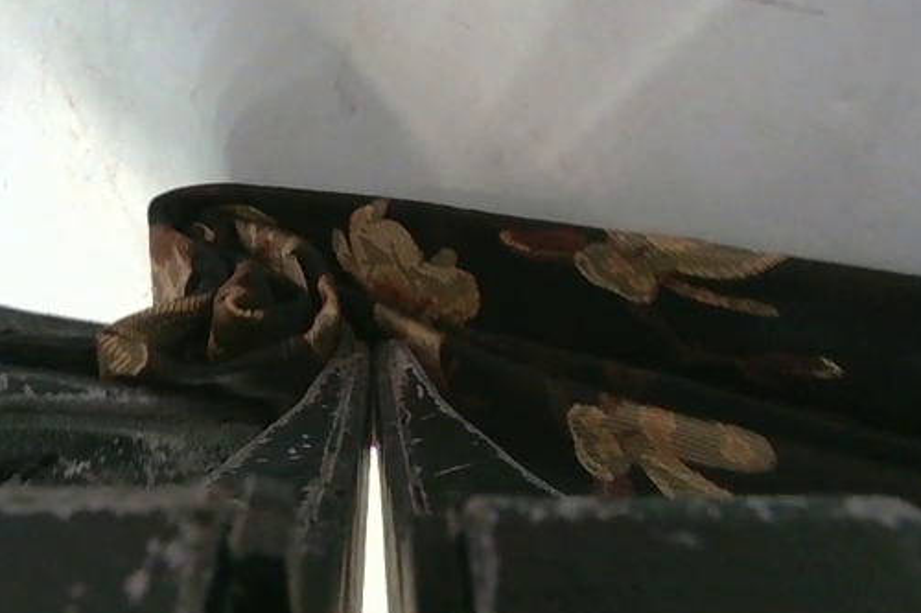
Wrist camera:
<question>Does the fabric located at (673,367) appear on the left or right relative to the tool tip?
A) right
B) left</question>
<answer>A</answer>
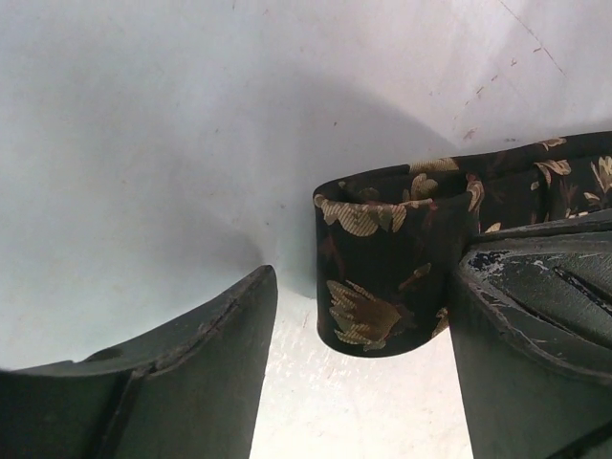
<question>Does the fabric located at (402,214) appear on the left or right relative to the tool tip?
A) left
B) right</question>
<answer>B</answer>
